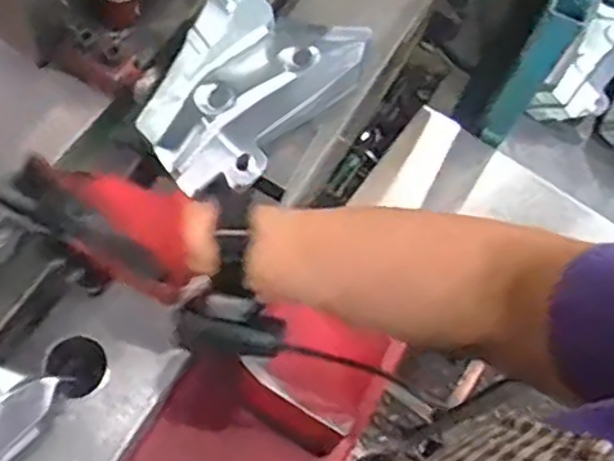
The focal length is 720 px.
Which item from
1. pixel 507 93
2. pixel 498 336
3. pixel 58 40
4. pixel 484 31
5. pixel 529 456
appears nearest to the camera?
pixel 529 456

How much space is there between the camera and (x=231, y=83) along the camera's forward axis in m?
0.65

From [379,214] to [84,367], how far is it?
1.116 feet

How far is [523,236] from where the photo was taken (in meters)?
0.41

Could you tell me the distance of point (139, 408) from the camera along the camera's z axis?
560 mm

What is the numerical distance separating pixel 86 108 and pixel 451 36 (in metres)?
0.61

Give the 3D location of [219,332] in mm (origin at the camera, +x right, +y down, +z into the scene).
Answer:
(-55, 64, 451)

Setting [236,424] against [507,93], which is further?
[507,93]

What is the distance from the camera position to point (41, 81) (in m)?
0.62

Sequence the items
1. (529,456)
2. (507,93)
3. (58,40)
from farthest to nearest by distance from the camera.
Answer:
(507,93)
(58,40)
(529,456)

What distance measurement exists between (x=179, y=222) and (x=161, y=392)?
0.616ft

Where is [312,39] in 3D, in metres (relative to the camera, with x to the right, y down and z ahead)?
(0.005, -0.184, 0.684)

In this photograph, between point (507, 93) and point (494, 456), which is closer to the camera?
point (494, 456)

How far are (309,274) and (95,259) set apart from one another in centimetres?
14.7

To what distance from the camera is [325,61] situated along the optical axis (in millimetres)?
657

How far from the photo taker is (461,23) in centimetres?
102.1

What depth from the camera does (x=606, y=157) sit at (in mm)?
1263

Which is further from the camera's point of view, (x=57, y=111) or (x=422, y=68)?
(x=422, y=68)

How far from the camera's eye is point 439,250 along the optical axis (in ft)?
1.38

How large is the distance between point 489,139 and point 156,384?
643 mm

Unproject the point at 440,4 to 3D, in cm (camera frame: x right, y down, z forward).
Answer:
(17.3, -29.4, 93.9)

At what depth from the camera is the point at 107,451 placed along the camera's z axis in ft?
1.80

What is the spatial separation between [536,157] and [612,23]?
0.30 meters
